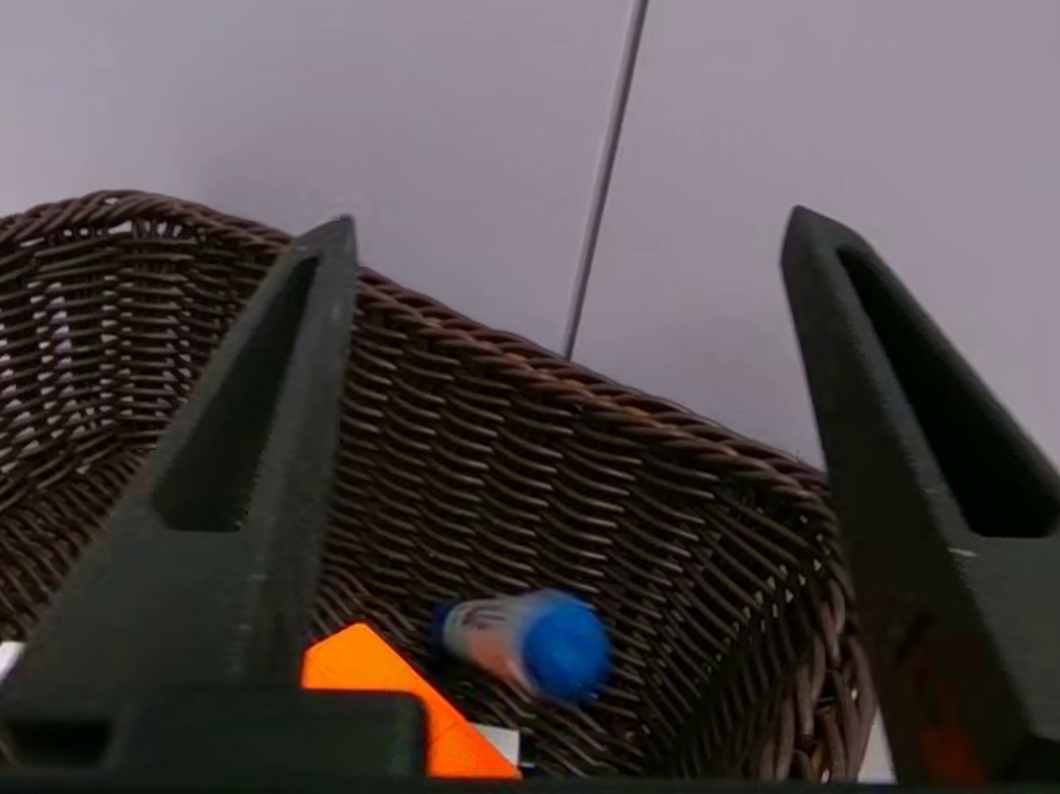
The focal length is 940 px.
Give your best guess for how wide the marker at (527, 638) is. 2.9 cm
